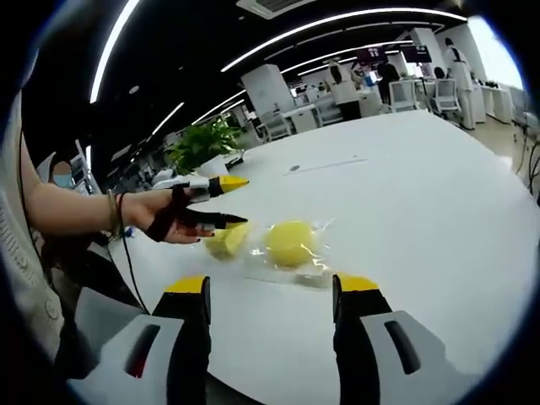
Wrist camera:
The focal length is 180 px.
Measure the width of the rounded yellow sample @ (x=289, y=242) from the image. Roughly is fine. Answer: The width of the rounded yellow sample @ (x=289, y=242) is 72 millimeters.
